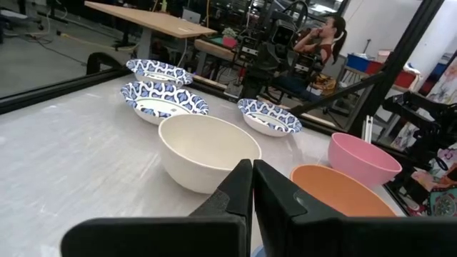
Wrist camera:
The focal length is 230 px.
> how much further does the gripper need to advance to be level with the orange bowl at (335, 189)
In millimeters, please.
227 millimetres
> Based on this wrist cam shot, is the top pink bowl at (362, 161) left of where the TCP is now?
No
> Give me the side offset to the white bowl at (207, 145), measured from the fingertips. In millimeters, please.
Left: 54 millimetres
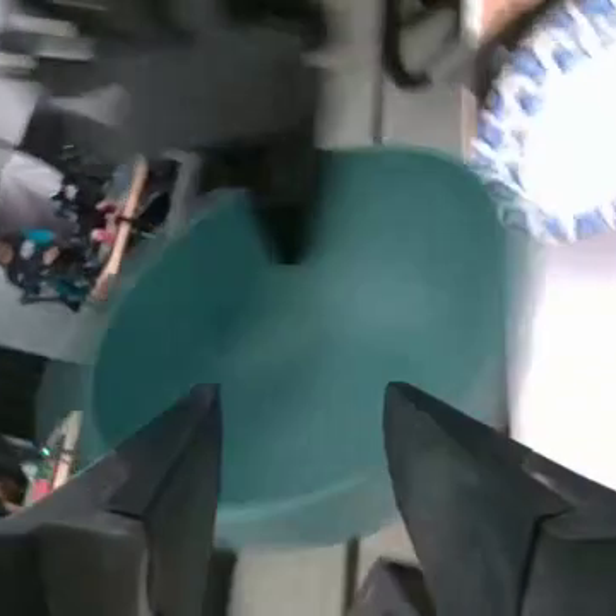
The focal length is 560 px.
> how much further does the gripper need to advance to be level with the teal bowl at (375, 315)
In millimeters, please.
84 millimetres
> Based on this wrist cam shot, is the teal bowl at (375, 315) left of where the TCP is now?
No
